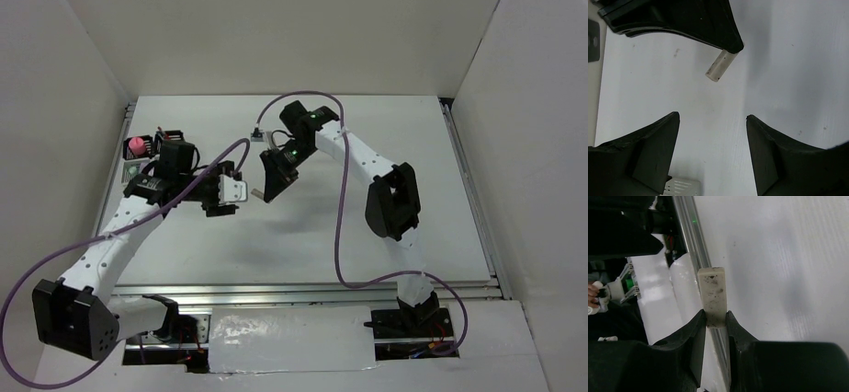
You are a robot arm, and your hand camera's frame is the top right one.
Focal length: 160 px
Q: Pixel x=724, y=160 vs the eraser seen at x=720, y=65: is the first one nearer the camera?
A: No
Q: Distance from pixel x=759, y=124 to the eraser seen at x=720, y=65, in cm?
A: That's roughly 8.7 cm.
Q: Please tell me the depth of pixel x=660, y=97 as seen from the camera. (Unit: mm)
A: I'd say 427 mm.
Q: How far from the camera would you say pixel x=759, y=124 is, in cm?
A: Approximately 11.4 cm.
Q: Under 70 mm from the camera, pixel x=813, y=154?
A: Yes
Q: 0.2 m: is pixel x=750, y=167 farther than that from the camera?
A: Yes
